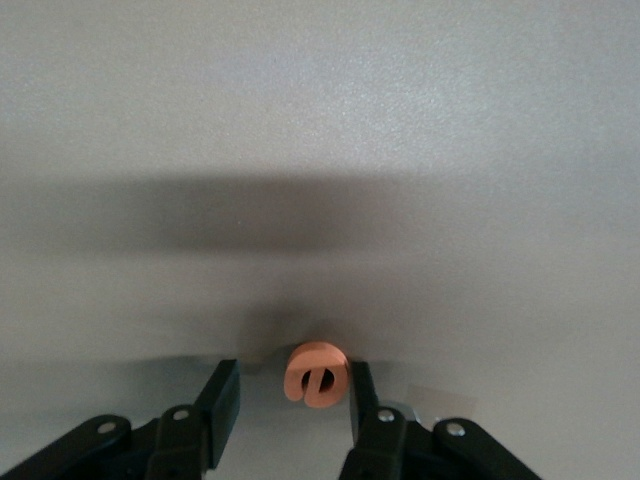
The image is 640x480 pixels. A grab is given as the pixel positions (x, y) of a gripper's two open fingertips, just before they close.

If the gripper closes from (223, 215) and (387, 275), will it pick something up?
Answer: No

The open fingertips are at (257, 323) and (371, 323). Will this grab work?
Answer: No

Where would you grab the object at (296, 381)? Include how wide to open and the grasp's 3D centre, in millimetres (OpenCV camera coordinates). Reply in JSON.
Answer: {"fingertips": [[259, 372], [370, 372]], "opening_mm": 45, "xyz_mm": [-3, 53, 155]}

